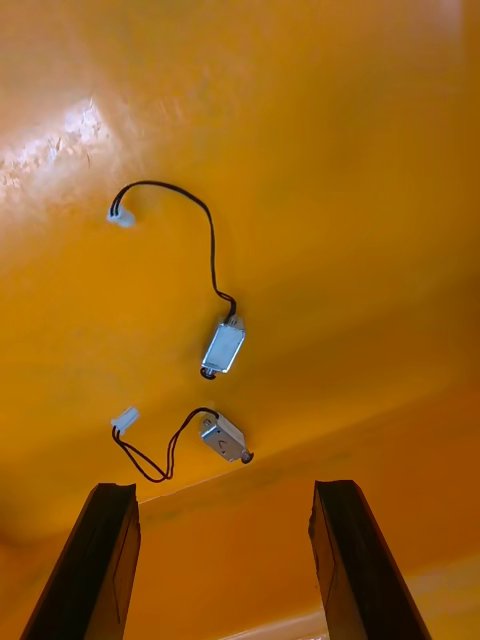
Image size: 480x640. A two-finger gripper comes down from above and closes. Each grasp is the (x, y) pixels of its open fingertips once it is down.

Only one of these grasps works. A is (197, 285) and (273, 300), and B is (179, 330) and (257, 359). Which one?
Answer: B

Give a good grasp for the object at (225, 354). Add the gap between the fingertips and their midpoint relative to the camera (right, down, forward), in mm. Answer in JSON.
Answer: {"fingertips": [[179, 334], [259, 356]], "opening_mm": 34, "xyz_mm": [-4, 14, 159]}

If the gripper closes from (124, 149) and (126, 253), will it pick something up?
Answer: Yes

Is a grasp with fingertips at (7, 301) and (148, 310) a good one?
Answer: No

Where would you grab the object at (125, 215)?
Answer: [[79, 204], [165, 204]]

